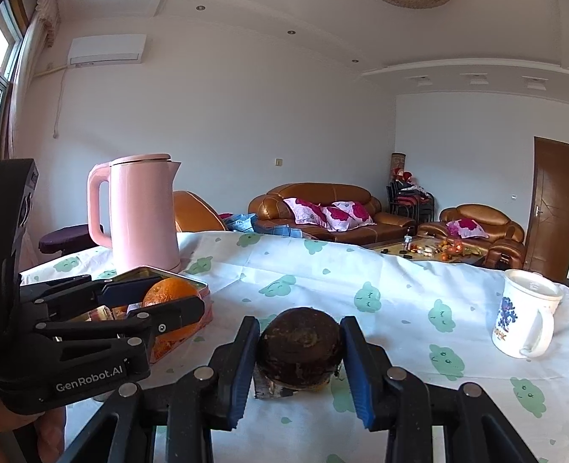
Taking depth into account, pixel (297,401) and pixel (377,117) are 4.67 m apart.
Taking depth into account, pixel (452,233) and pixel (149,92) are 3.82 m apart.
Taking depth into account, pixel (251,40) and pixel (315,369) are 3.43 m apart.
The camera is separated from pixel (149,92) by 2.06 m.
